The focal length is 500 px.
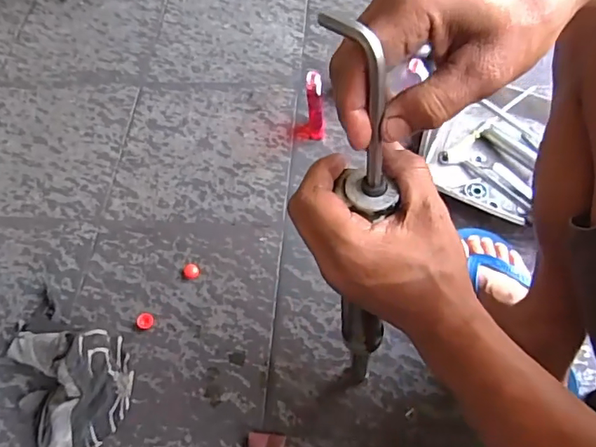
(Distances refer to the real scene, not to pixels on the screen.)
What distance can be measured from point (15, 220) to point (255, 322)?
1.429 feet

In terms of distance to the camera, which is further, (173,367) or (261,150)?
(261,150)

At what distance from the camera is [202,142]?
2.850 ft

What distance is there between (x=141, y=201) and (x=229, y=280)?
0.685 ft

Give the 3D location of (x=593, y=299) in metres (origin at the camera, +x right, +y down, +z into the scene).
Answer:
(0.275, 0.071, 0.463)

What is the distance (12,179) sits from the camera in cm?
85.6

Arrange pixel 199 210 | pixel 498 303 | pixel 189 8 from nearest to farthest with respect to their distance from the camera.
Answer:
pixel 498 303
pixel 199 210
pixel 189 8

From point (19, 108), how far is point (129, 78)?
206mm

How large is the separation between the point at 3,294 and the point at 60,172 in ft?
0.721

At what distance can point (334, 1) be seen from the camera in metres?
1.002

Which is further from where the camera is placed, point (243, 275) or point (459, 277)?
point (243, 275)

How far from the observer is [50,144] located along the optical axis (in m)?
0.890

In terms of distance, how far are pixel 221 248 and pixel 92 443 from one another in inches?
12.28

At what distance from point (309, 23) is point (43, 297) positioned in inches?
26.87

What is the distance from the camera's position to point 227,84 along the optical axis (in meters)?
0.929

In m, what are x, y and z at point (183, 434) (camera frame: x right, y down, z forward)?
(-0.148, 0.272, 0.648)

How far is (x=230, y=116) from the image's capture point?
890mm

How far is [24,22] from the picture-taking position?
1050 millimetres

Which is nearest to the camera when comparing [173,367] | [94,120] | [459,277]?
[459,277]

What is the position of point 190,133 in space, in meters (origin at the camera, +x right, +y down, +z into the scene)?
(-0.187, -0.156, 0.879)

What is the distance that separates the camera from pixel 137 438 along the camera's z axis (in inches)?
25.49

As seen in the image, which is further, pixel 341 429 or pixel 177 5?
pixel 177 5

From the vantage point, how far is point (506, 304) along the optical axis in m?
0.612
